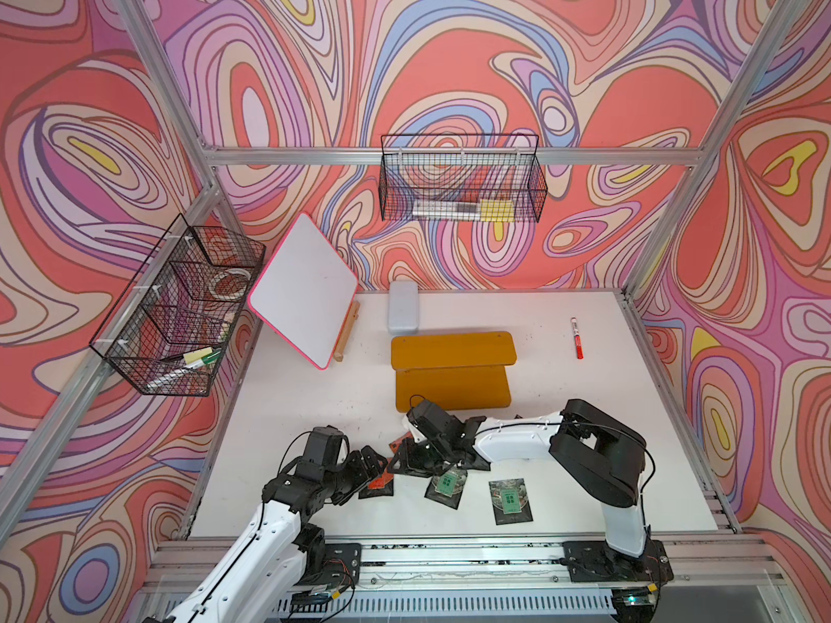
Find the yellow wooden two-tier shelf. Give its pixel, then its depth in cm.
(458, 371), 102.7 cm
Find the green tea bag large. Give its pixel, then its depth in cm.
(510, 502), 82.1 cm
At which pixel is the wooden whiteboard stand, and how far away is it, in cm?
(353, 315), 109.0 cm
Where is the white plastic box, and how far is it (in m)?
(403, 294), 1.195 m
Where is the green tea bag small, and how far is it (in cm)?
(446, 489), 83.6 cm
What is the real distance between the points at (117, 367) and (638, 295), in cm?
134.8
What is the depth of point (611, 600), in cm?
71.8
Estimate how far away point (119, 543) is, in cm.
68.0
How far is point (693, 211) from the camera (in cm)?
97.5
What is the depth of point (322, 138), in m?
0.903
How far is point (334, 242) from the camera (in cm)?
112.1
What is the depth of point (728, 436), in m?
0.861
